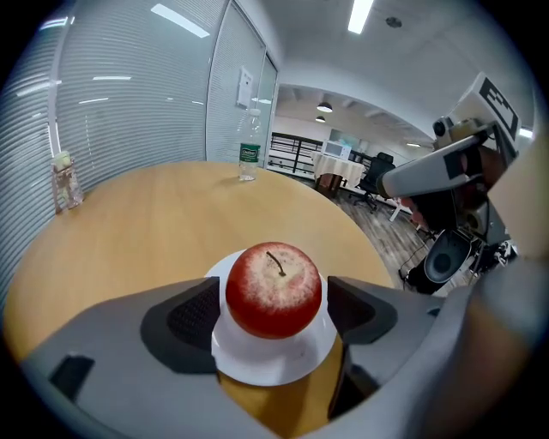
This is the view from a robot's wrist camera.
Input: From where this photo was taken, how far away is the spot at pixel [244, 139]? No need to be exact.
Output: 35 centimeters
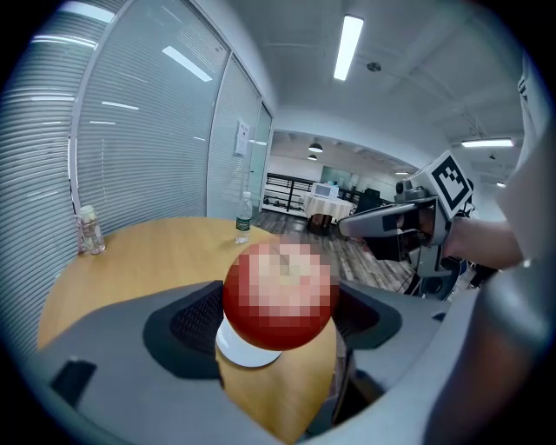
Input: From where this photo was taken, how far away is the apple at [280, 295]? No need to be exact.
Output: 6 centimeters
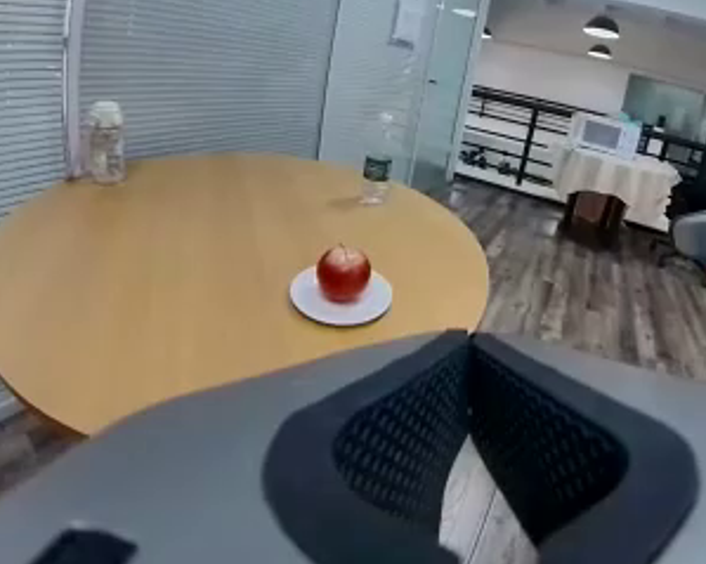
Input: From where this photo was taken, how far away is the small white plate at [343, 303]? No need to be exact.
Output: 39 centimeters
